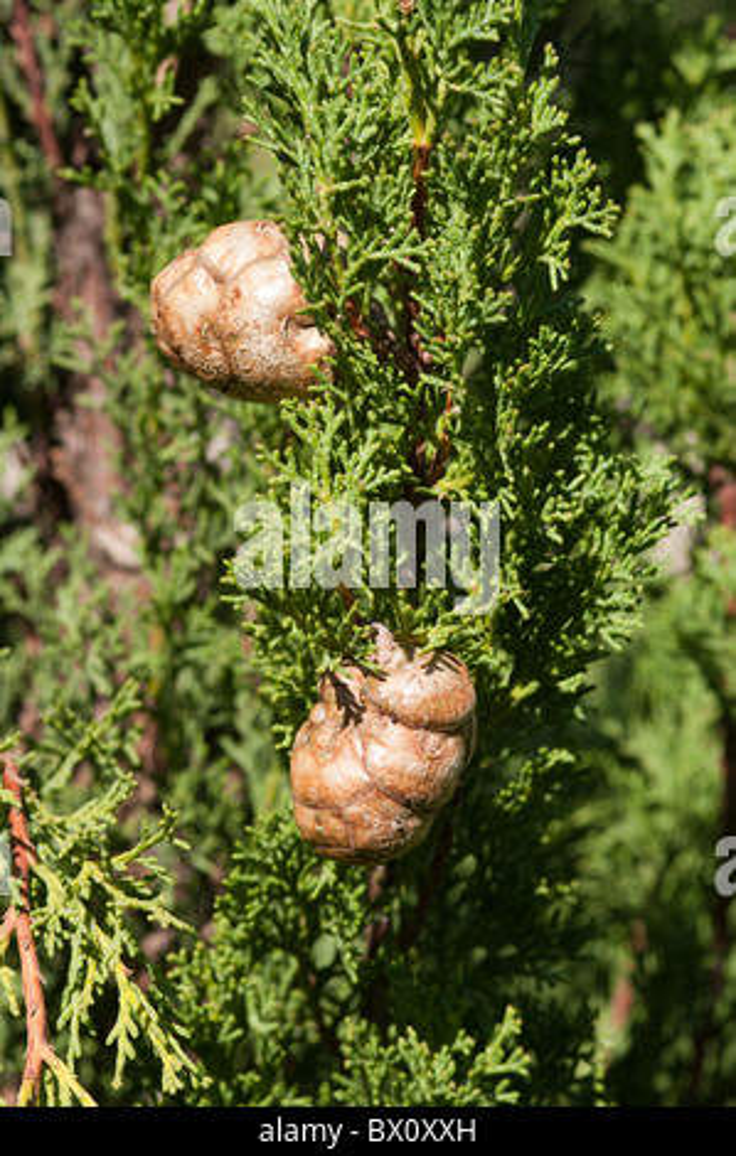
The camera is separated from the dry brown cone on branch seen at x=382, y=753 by 24.8 cm.
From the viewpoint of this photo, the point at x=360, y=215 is 25.7 cm away.
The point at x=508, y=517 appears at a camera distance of 27.1 cm.
